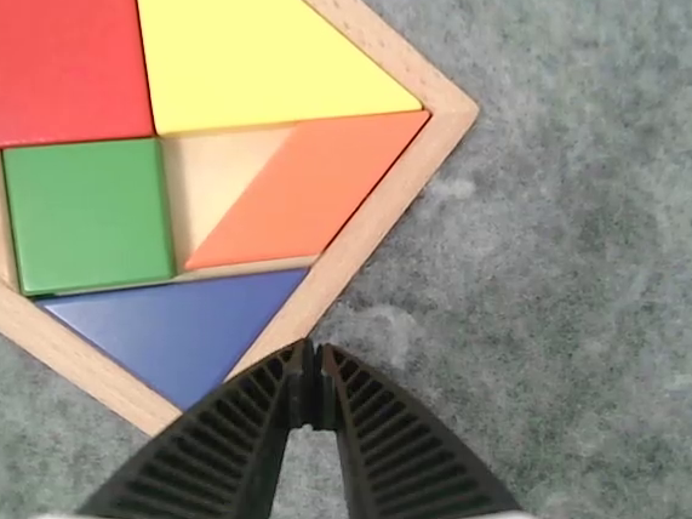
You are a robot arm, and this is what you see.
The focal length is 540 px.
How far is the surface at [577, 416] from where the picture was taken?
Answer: roughly 6.6 inches
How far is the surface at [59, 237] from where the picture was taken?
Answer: roughly 5.4 inches
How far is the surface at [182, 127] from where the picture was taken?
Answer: roughly 5.6 inches
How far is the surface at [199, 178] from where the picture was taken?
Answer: roughly 5.8 inches
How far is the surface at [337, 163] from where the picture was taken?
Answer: roughly 5.9 inches
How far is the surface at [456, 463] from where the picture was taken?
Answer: roughly 3.5 inches
